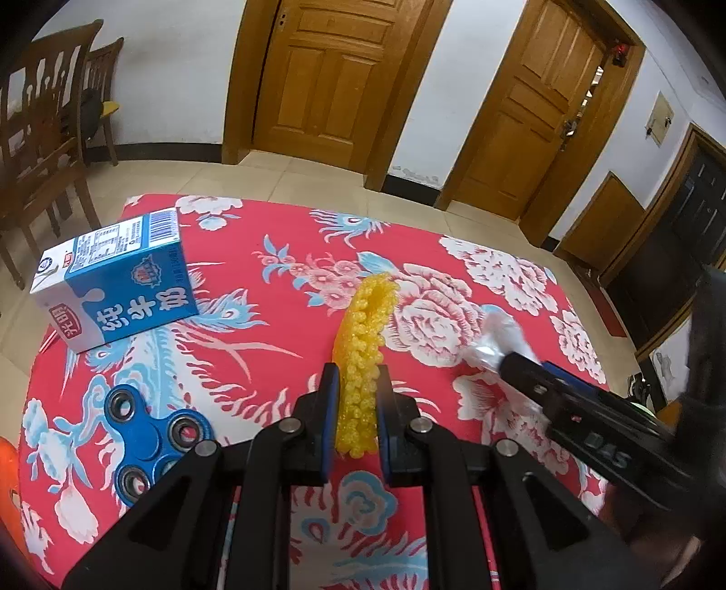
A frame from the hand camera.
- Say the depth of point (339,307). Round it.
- It's 0.21m away.
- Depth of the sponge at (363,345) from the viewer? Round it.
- It's about 0.11m away.
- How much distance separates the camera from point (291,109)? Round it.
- It's about 1.39m away.
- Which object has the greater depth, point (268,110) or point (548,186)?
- Point (548,186) is farther.
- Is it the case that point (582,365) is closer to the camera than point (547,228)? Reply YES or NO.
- YES
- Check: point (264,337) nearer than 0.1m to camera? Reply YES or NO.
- NO
